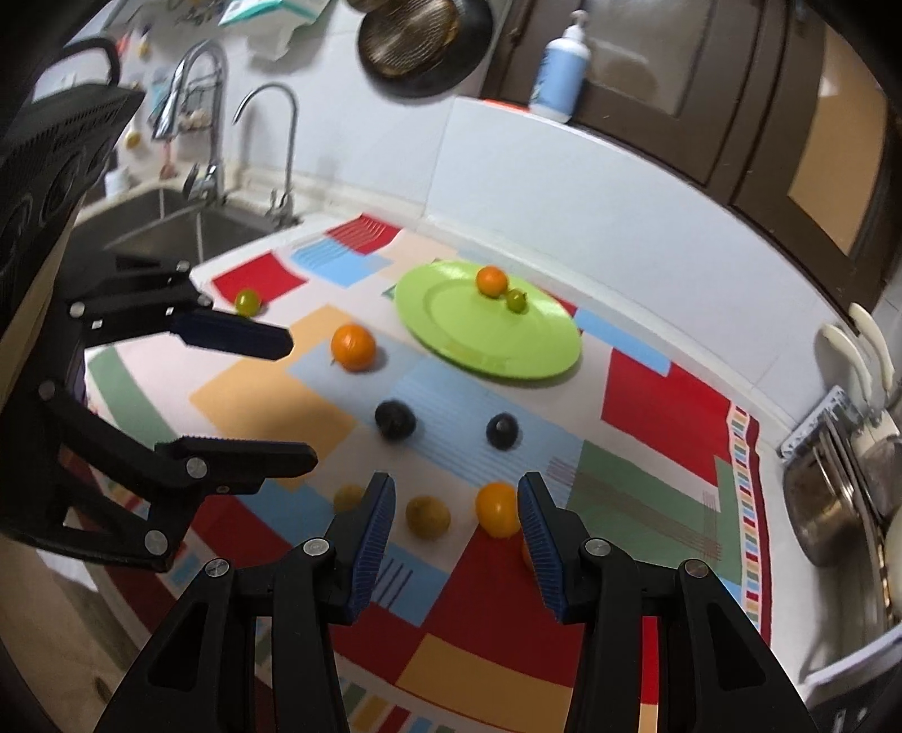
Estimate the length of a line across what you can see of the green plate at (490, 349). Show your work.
Physical size ≈ 21.5 cm
Opposite edges: (397, 283), (579, 361)
Apparent size = √((579 - 397)² + (361 - 283)²) = 198 px
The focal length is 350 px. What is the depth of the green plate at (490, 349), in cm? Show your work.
Distance = focal length × physical size / apparent size = 350 × 21.5 / 198 = 38.0 cm
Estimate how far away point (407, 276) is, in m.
0.387
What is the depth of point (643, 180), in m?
0.327
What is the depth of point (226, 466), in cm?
9.3
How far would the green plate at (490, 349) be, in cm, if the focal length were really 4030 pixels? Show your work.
Distance = focal length × physical size / apparent size = 4030 × 21.5 / 198 = 437.6 cm
